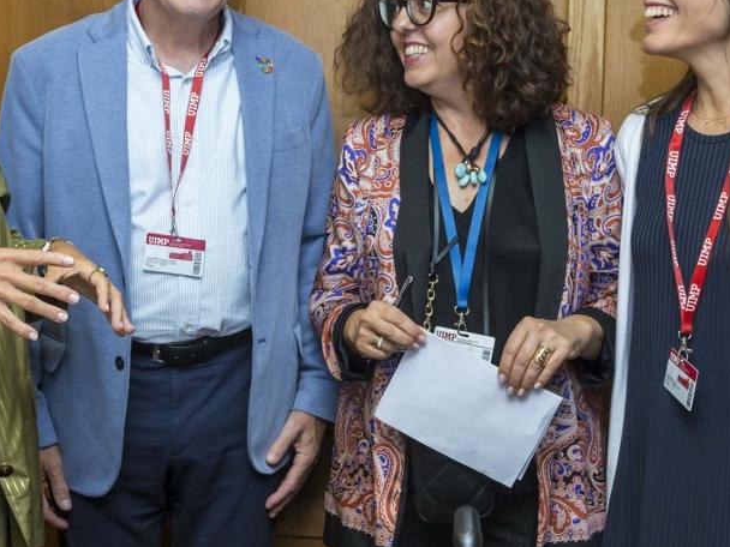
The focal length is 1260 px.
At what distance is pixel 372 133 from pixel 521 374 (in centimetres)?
57

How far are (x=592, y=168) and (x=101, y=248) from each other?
951mm

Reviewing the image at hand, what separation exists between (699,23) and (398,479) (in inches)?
37.6

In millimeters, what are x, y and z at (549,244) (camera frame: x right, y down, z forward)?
(328, -53, 2275)

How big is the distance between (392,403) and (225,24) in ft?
2.83

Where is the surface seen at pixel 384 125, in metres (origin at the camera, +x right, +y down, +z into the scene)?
(0.04, -0.29, 2.45)

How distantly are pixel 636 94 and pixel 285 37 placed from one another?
0.82 meters

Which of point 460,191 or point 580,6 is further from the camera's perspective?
point 580,6

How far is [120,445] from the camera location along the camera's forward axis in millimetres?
2448

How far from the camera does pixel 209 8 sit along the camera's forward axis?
95.2 inches

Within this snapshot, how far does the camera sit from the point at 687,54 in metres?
2.15

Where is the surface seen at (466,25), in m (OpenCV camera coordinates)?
(0.19, -0.46, 2.34)

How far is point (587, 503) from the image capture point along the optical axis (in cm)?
234

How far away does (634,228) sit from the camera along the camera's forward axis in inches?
87.3

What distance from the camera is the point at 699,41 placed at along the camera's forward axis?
6.95 feet

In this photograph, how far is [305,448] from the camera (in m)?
2.61

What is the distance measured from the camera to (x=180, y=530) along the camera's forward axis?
2617mm

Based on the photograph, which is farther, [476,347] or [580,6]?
[580,6]

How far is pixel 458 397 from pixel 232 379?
519mm

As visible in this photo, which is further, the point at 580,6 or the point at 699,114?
the point at 580,6

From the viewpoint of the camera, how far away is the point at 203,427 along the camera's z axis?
2493mm
